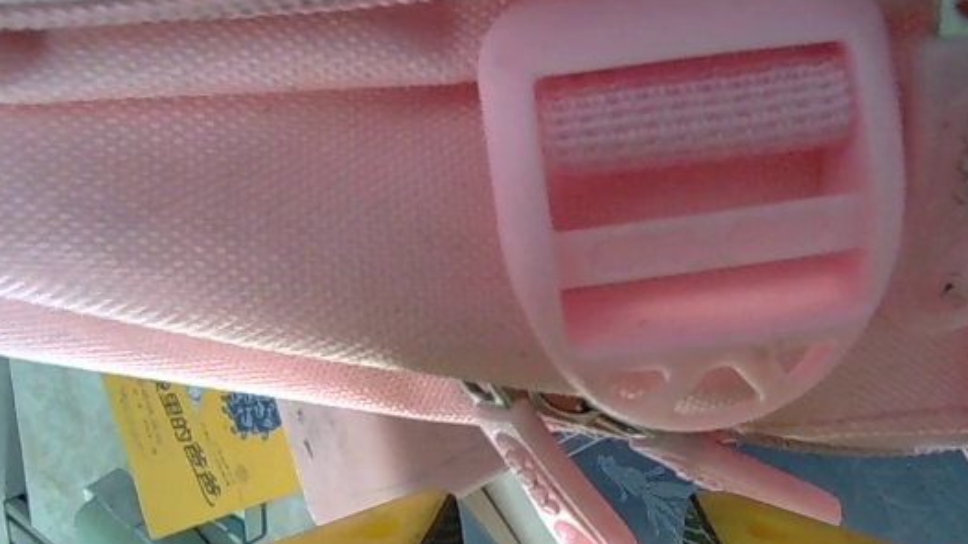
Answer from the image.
Q: If the gripper stays where it is, which is farther from its fingertips, the zip slider near (578,517) or the large pink fabric backpack near (713,122)?
A: the large pink fabric backpack
Q: Depth from the camera, the pink strap buckle near (668,72) as reference: is the zip slider near (578,517) closer or farther?
A: farther
Q: Moving the pink strap buckle near (668,72) toward the zip slider near (578,517): up or down, as seen in the picture?
A: down
